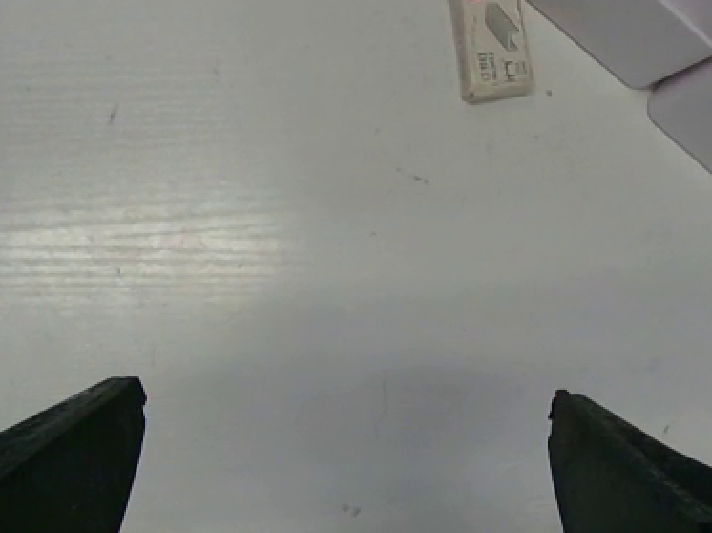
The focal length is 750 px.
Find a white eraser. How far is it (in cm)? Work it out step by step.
Pixel: (483, 0)
Opposite edges: (457, 40), (523, 31)
Size in pixels = √((523 - 457)² + (40 - 31)²) = 67 px
Real size ≈ 3.2 cm
Depth = focal length × real size / size in pixels = 750 × 3.2 / 67 = 35.8 cm
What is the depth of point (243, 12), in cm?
34.1
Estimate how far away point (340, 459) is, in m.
0.35
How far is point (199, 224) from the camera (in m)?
0.34
